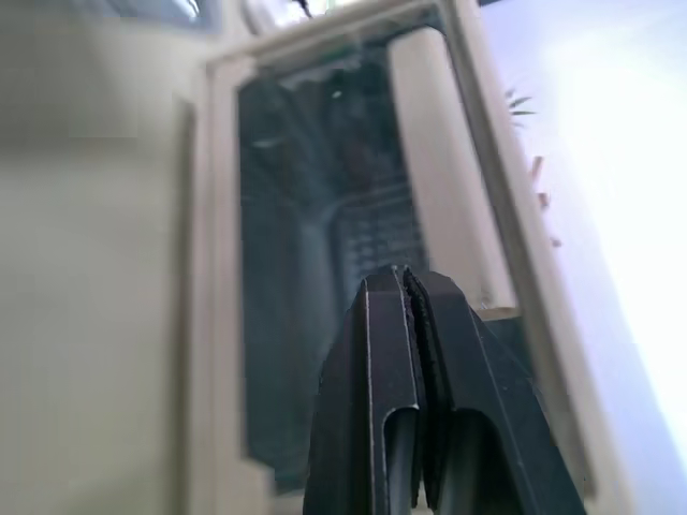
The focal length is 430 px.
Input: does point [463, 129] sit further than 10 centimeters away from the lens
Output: yes
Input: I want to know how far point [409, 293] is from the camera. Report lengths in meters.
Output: 0.080 meters
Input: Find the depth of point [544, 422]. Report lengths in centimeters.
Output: 5.9 centimeters
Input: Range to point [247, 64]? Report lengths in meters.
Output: 0.277 meters
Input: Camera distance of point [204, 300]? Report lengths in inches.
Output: 8.0 inches
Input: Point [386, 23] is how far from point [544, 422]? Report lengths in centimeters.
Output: 24.9 centimeters
